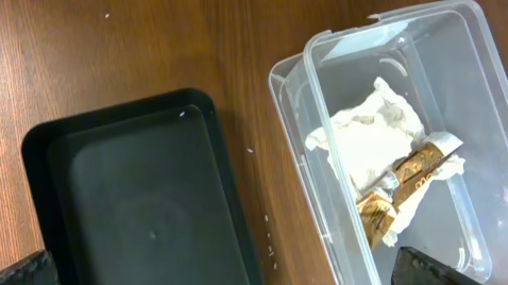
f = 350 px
1. How far from the camera would you say the black tray near [127, 162] is? Roughly is fine.
Its depth is about 37cm.
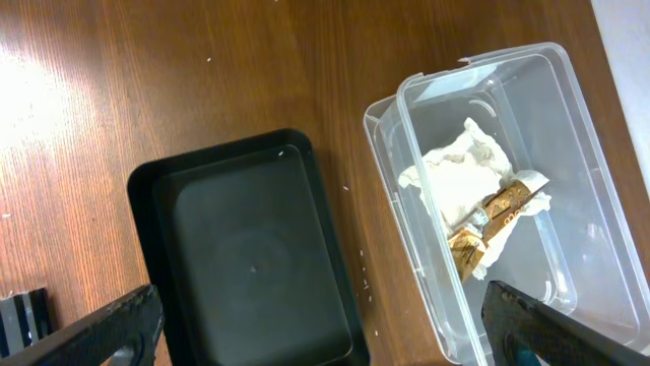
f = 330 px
2. How far from the camera would you say the black tray near [242, 250] is? Roughly is fine.
Its depth is about 36cm.
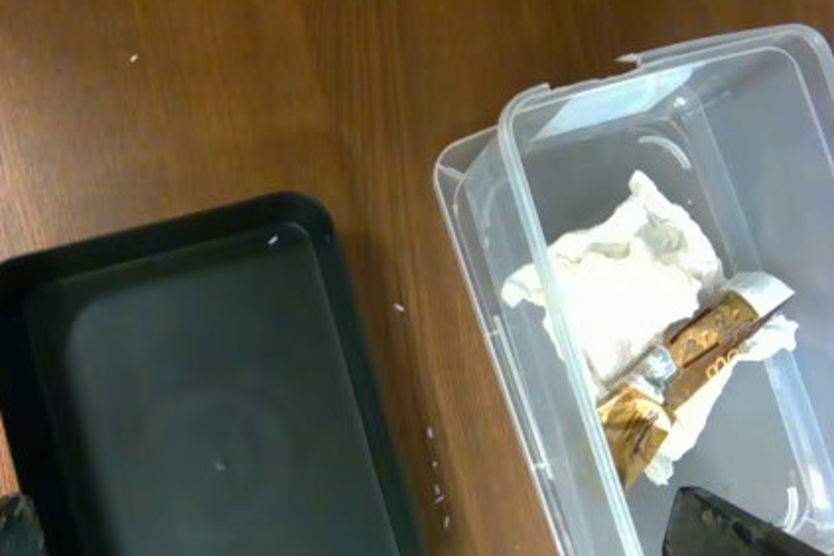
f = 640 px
3. How far from the camera would you say the black tray near [204, 448] is? Roughly is fine.
Its depth is about 36cm.
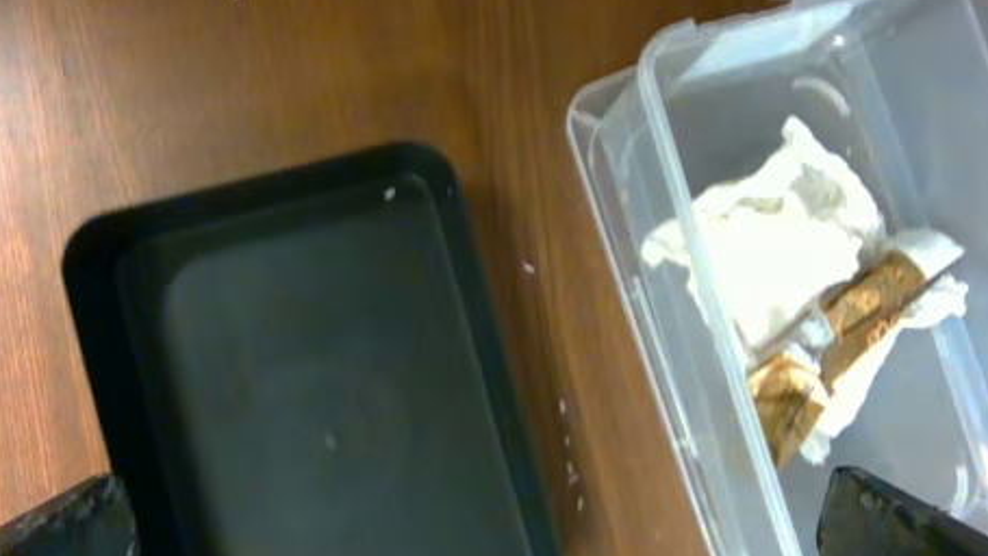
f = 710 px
4. How far from the camera would you say the black tray near [315, 433] is? Roughly is fine.
Its depth is about 36cm.
